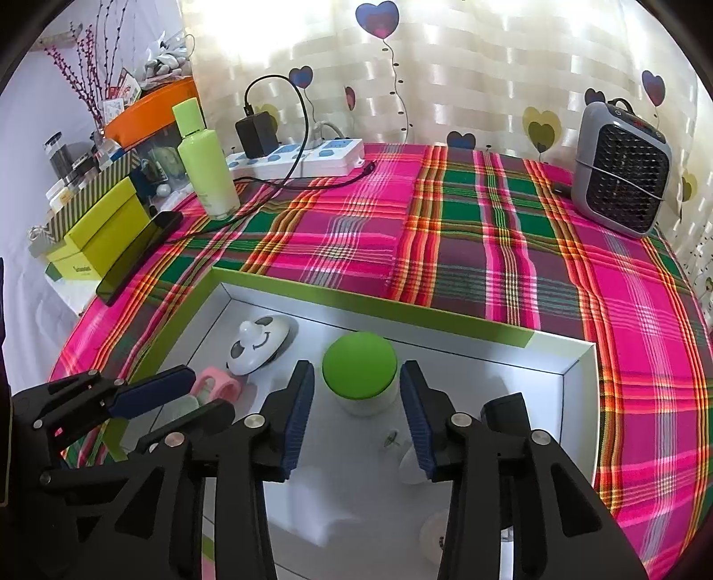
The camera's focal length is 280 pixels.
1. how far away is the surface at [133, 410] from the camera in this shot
Approx. 0.100m.
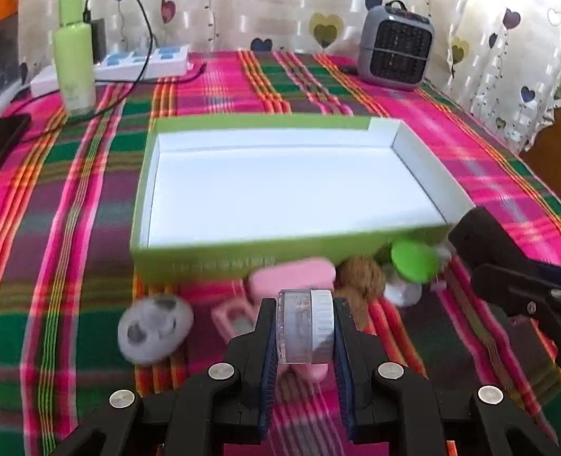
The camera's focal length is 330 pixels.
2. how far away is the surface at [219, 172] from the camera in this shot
Approx. 0.265m.
